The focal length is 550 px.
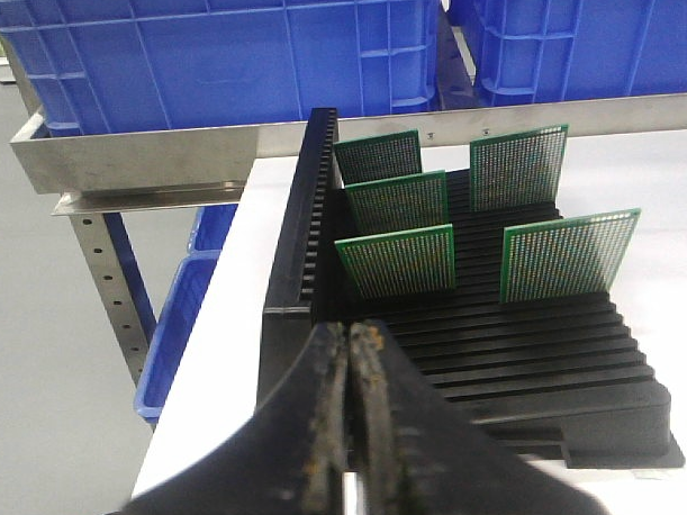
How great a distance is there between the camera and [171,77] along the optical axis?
549 millimetres

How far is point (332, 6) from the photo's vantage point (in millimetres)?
495

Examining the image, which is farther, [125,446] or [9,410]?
[9,410]

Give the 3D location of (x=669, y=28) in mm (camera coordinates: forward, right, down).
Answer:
(511, 306, -215)

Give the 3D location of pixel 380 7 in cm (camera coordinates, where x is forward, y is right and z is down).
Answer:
(49.8, 3.4, -22.9)

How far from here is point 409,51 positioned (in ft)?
1.733

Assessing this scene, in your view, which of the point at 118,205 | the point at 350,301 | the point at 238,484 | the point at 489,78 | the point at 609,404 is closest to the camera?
the point at 238,484

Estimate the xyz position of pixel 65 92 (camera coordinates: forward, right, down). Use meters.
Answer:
(0.558, -0.282, -0.167)

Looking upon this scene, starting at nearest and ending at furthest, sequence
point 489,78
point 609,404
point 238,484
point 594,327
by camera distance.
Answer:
point 238,484, point 609,404, point 594,327, point 489,78

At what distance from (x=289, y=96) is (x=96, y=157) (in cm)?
22.4

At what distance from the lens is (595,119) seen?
0.563m

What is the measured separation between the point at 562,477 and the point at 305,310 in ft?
0.479

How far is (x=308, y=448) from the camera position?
0.235ft

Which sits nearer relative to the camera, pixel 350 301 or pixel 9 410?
pixel 350 301

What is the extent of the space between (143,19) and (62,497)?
1.007 m

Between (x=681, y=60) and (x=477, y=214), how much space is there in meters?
0.310

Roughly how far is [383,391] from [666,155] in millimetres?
535

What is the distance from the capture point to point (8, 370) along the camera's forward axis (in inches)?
56.96

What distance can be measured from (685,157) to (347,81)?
32.6 cm

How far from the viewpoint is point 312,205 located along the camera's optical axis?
11.99 inches

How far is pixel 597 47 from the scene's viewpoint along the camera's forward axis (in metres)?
0.524

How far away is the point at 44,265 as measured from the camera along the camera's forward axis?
6.040 feet

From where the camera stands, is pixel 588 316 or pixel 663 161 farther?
pixel 663 161
